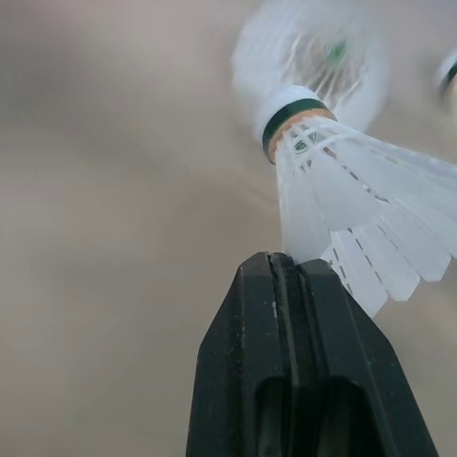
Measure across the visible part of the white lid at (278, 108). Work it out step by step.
Physical size ≈ 2.3 cm
Endpoints: (253, 126), (307, 88)
Size in pixels = √((307 − 253)² + (126 − 88)²) = 66 px
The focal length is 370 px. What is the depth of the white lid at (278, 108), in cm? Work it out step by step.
Depth = focal length × physical size / size in pixels = 370 × 2.3 / 66 = 12.9 cm
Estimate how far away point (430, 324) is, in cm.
11.6
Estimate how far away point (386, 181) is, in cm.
11.0
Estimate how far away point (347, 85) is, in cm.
16.7
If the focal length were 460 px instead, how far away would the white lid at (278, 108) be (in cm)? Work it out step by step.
Depth = focal length × physical size / size in pixels = 460 × 2.3 / 66 = 16.0 cm
